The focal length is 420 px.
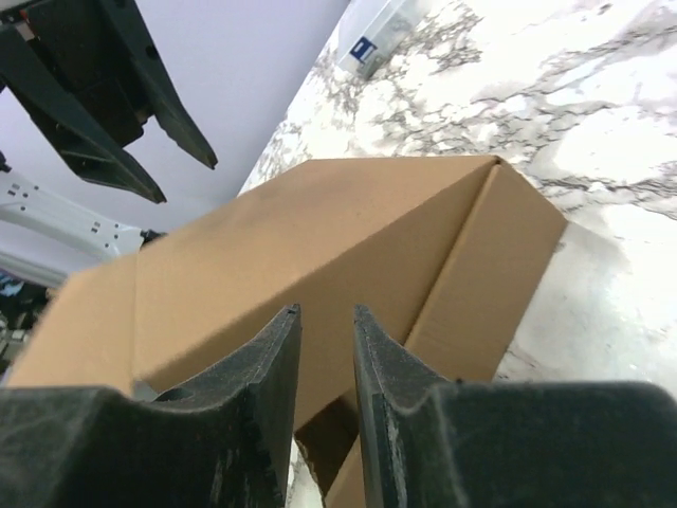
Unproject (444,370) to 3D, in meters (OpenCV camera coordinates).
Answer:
(0.051, 0.056, 0.205)

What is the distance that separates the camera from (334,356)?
18.3 centimetres

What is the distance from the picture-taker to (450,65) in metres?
0.391

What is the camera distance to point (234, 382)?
7.9 cm

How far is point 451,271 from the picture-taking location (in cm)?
19.4

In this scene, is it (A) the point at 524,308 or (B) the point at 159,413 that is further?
(A) the point at 524,308

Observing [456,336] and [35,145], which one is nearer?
[456,336]

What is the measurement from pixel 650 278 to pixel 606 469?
0.189m

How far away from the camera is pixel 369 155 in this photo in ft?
1.485

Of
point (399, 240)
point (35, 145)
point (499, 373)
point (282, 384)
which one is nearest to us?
point (282, 384)

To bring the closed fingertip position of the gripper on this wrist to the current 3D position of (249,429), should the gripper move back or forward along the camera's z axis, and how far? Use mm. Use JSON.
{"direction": "back", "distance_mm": 75}

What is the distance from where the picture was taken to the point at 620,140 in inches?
8.52

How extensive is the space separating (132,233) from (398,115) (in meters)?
0.443

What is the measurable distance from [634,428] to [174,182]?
97.4 cm

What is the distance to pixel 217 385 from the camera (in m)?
0.076

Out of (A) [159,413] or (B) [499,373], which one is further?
(B) [499,373]

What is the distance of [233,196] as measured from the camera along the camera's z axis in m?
0.952

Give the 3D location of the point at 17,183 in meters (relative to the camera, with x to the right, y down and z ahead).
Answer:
(-0.430, -0.097, 0.543)

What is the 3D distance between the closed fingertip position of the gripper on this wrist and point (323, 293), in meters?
0.025

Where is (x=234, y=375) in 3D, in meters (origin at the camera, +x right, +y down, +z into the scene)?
(-0.022, 0.024, 0.083)

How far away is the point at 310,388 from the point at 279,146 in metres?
0.664

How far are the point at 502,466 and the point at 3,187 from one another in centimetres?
68.0

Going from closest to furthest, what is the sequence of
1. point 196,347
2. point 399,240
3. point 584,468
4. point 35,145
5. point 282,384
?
point 584,468
point 282,384
point 196,347
point 399,240
point 35,145

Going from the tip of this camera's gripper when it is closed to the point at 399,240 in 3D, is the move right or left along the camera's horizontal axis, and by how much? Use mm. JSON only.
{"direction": "right", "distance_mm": 31}

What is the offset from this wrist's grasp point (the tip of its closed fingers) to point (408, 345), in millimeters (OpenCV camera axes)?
(37, 22, 44)

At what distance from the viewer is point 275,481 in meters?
0.099

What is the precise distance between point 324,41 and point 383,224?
2.668 ft
